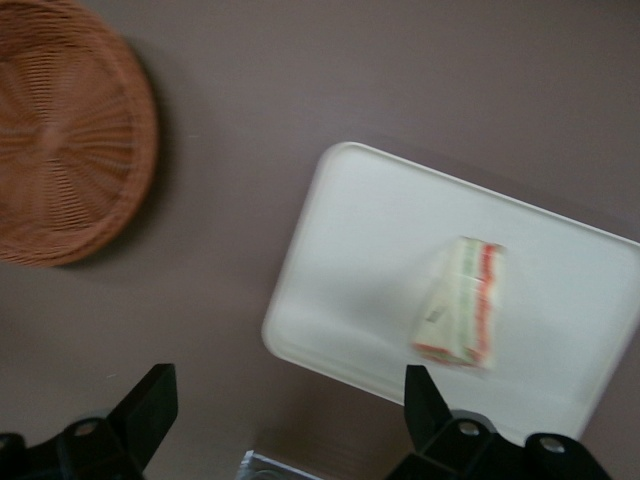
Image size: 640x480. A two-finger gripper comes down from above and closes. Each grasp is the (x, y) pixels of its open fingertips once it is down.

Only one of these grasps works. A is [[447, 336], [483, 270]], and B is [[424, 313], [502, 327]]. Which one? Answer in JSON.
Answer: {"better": "B", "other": "finger_hits_object"}

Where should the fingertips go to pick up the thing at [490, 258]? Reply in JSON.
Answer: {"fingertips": [[425, 303], [505, 327]]}

